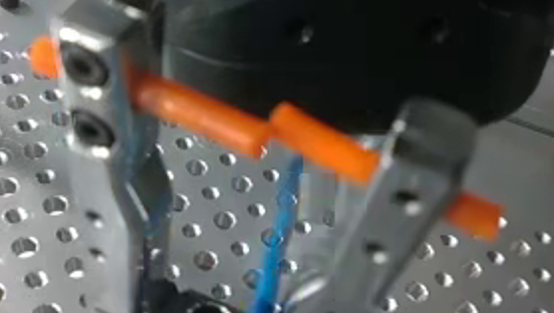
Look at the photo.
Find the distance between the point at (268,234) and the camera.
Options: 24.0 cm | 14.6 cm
24.0 cm

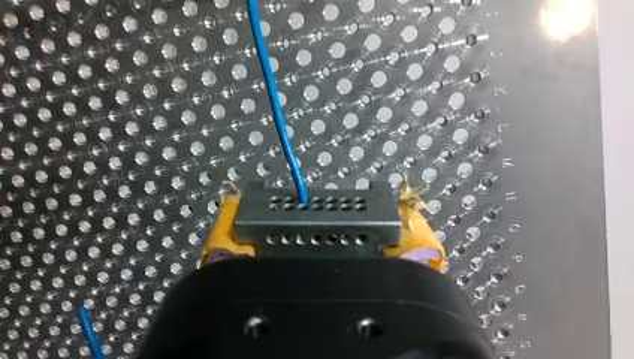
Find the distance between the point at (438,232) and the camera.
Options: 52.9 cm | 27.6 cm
27.6 cm

